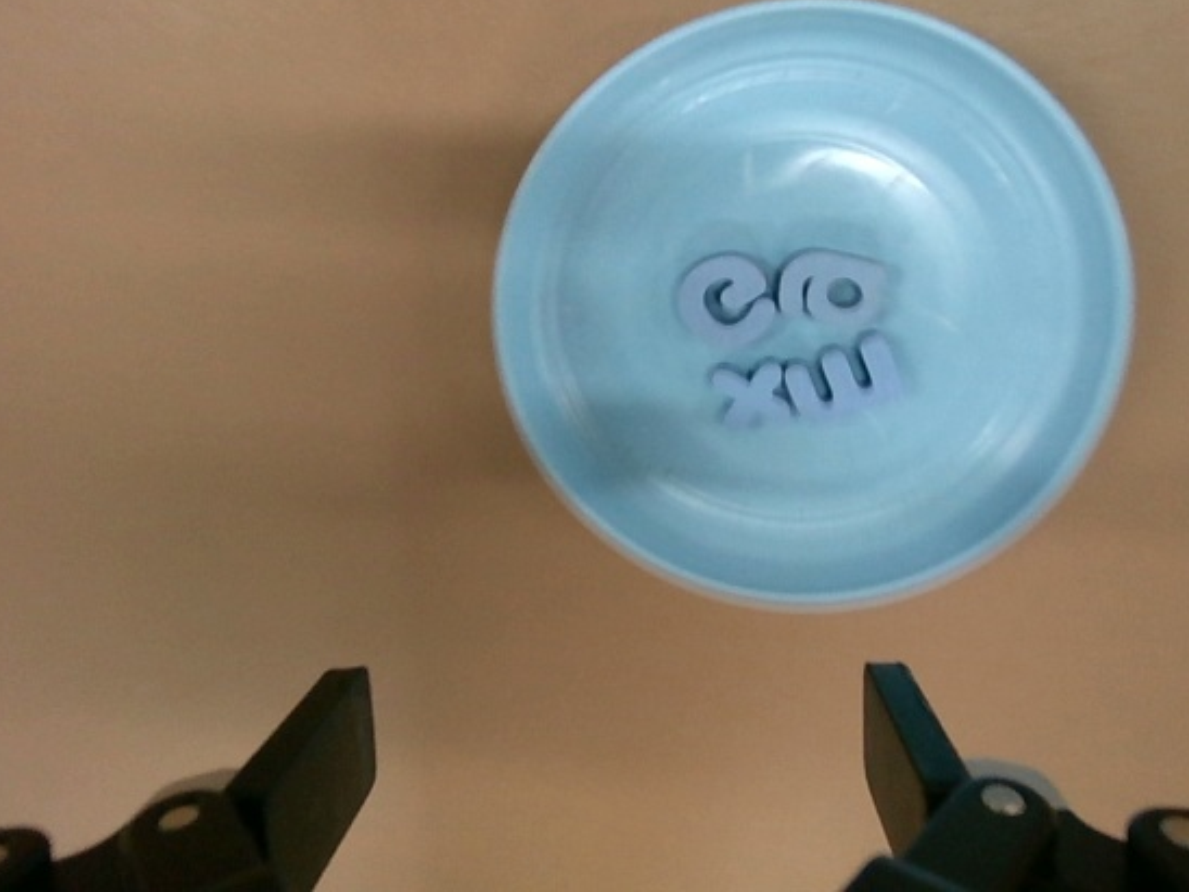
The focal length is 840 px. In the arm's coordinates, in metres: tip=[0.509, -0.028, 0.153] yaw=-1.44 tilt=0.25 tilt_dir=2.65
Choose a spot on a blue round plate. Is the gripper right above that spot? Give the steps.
Blue round plate: at (814, 268)
Spot straight below the gripper: (698, 414)
Gap right in the picture ≈ 0.038 m
Gap up in the picture ≈ 0.054 m
Picture right, in the arm's axes = (cos(yaw), sin(yaw)) = (cos(-1.44), sin(-1.44)) = (0.130, -0.991)
Picture up, in the arm's axes = (-sin(yaw), cos(yaw)) = (0.991, 0.130)
Move = gap right * picture right + gap up * picture up = 0.038 * (0.130, -0.991) + 0.054 * (0.991, 0.130) = (0.058, -0.031) m
Target = tip + move = (0.509, -0.028) + (0.058, -0.031) = (0.567, -0.059) m
Length of the move = sqrt(0.058^2 + (-0.031)^2) = 0.066 m
Lined up (within 0.02 m)? 0.066 >= 0.02, so no
